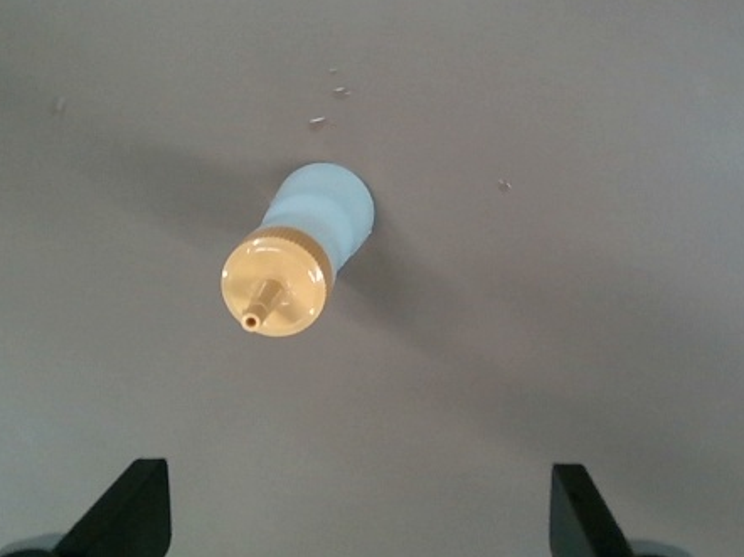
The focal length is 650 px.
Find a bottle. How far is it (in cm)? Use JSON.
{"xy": [278, 278], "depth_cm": 31.9}
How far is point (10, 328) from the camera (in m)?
0.523
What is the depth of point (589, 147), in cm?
44.7
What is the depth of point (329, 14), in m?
0.437
